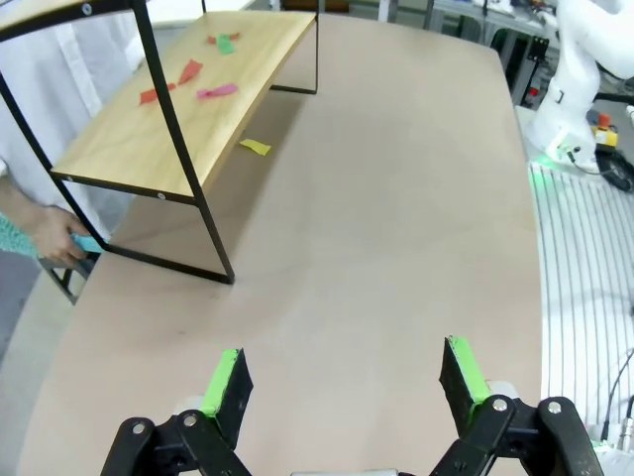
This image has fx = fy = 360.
Pixel (394,134) or pixel (463,32), which one's closer?
Answer:
pixel (394,134)
Note to self: check how much farther pixel (77,421) is from the camera than pixel (30,133). Report lengths in m. No need to be exact.
Answer:
0.05 m
How far is it from pixel (463,32) over to pixel (387,239)? Report lengths in m. No need to be exact.
Answer:
2.28 m
Pixel (230,402) nearer to the lens than pixel (360,139)?
Answer:
yes
What's the range from the camera to pixel (387,239)? Report lengths in m. No need to be exact.
Answer:
0.46 m
